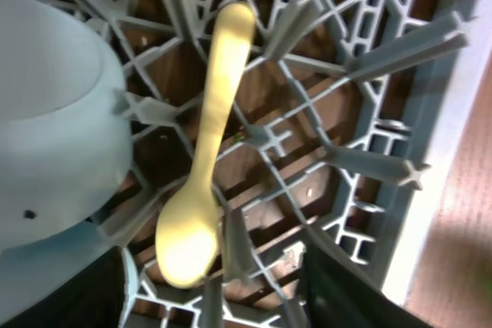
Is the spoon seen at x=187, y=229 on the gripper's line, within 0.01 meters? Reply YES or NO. NO
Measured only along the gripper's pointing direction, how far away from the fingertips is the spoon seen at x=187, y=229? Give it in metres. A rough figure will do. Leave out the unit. 0.06
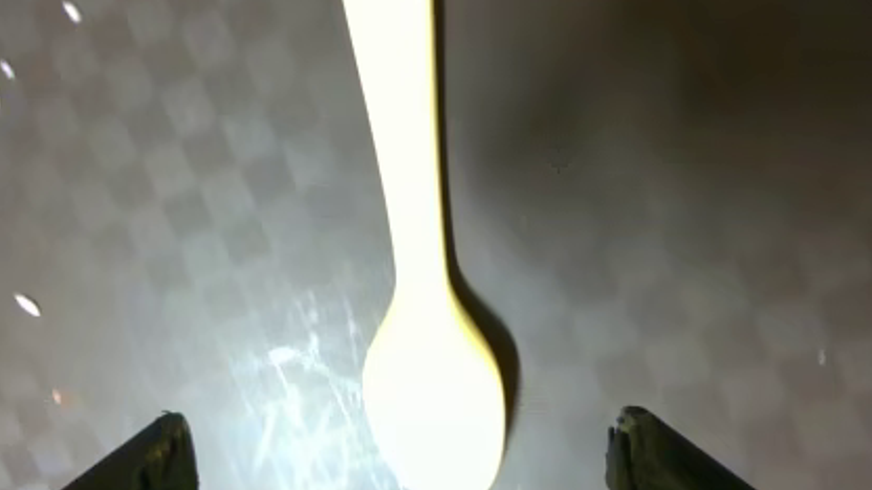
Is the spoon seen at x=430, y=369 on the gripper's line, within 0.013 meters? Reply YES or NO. NO
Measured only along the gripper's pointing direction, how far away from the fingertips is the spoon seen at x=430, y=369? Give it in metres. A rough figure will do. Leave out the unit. 0.06
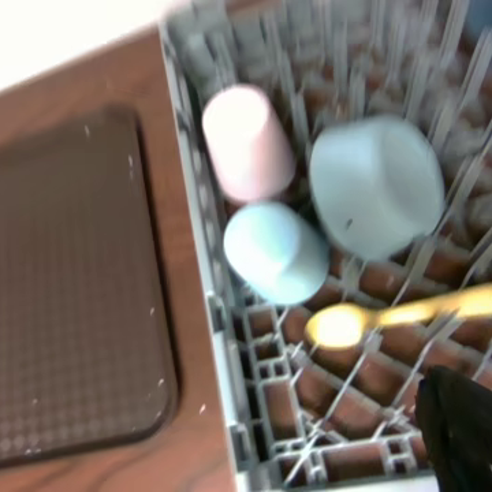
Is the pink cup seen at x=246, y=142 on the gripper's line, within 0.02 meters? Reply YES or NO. NO
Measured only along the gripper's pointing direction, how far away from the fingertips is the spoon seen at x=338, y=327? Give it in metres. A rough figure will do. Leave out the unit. 0.23
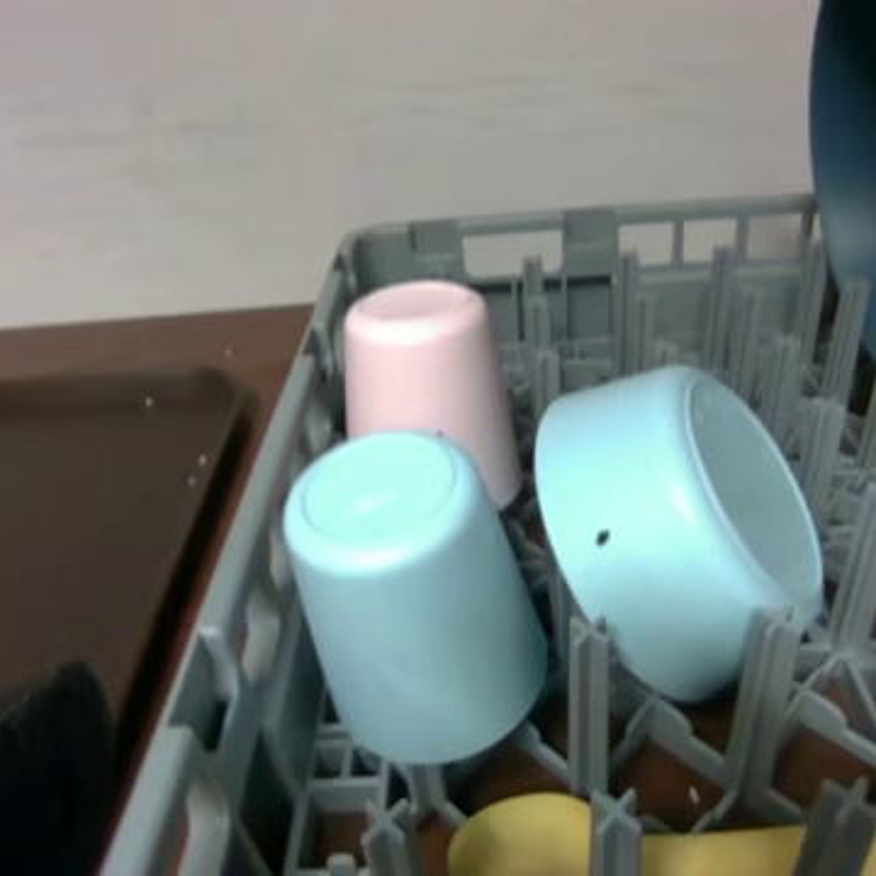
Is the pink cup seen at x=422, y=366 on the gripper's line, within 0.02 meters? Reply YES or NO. NO
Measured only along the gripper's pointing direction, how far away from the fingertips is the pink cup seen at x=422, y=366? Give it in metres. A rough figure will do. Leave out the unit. 0.20
